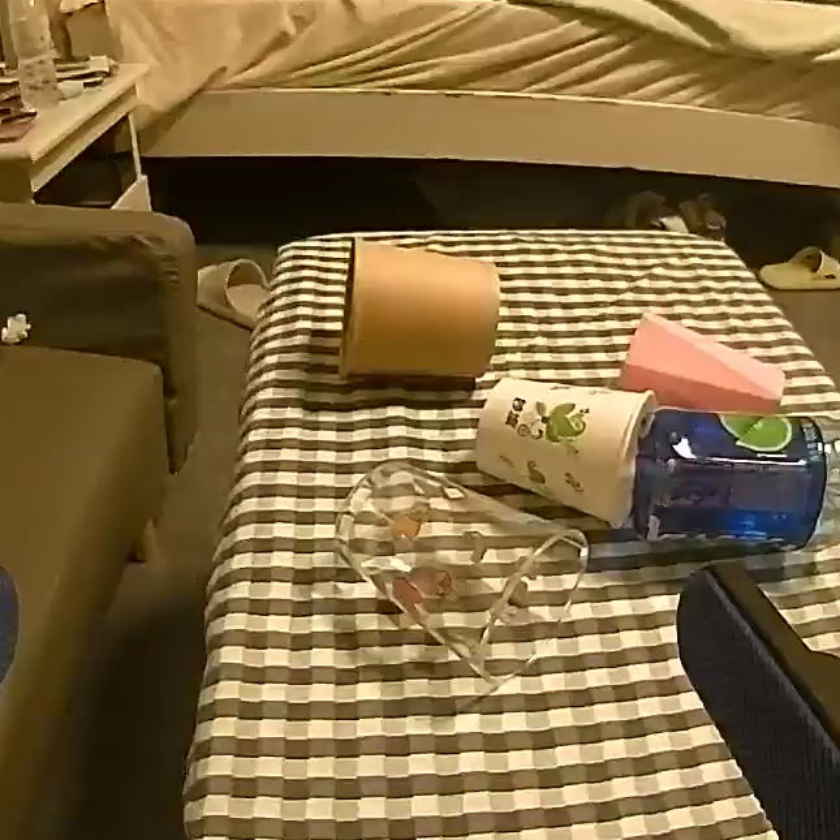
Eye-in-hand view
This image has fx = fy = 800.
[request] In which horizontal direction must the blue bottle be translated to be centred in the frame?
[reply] Left
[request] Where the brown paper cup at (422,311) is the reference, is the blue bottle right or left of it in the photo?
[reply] Right
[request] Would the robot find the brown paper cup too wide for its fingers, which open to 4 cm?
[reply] Yes
